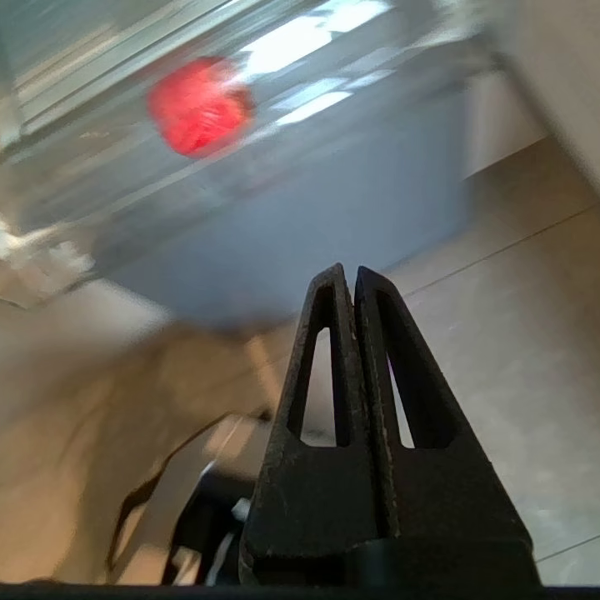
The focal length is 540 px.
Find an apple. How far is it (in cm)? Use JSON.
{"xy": [198, 104], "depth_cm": 41.6}
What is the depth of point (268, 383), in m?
1.292
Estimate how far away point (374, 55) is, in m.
0.443
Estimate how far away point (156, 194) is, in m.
0.453
